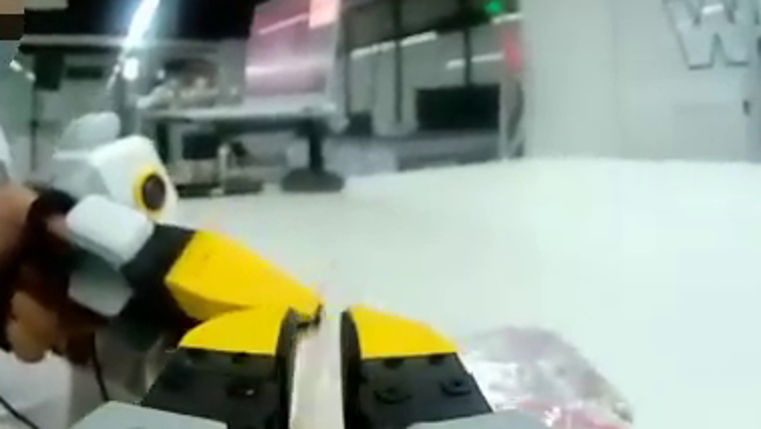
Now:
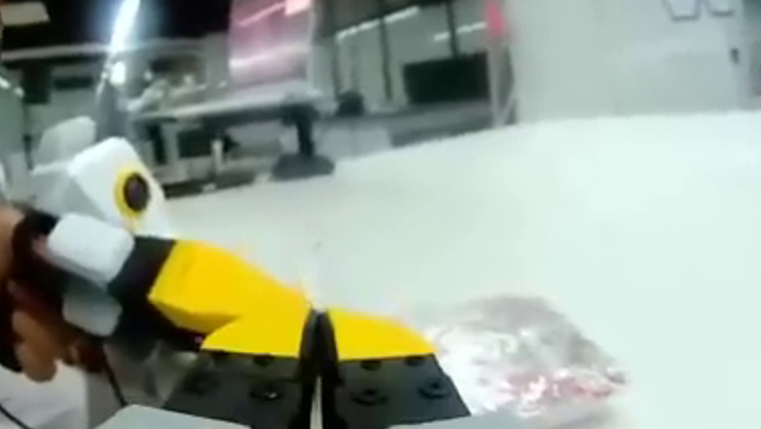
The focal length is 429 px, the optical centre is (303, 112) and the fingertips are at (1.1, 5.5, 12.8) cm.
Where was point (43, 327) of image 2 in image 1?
[43, 308]
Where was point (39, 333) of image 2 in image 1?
[37, 313]
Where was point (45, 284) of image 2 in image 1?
[55, 262]
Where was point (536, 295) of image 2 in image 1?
[549, 327]
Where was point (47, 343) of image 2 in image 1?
[44, 324]
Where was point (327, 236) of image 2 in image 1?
[336, 250]
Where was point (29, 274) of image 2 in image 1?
[40, 251]
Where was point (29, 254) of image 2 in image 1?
[44, 231]
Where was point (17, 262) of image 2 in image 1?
[29, 239]
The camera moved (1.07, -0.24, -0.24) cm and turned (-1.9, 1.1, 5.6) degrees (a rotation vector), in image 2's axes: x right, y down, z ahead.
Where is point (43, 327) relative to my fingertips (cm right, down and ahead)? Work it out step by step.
Same point in image 1: (43, 308)
Lens distortion: too large to triangulate
Estimated depth ~ 13.9 cm
Right of the camera ~ -10.9 cm
Down from the camera ~ 9.0 cm
Offset = (right, down, depth) - fingertips = (-10.9, 9.0, 13.9) - (1.1, 5.5, 12.8) = (-12.0, 3.5, 1.1) cm
If I closed now, would that point be between the fingertips? no
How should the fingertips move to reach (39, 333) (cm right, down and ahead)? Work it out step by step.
Same point in image 1: (37, 313)
Lens distortion: too large to triangulate
Estimated depth ~ 13.7 cm
Right of the camera ~ -11.1 cm
Down from the camera ~ 9.2 cm
Offset = (right, down, depth) - fingertips = (-11.1, 9.2, 13.7) - (1.1, 5.5, 12.8) = (-12.2, 3.7, 0.9) cm
If I closed now, would that point be between the fingertips? no
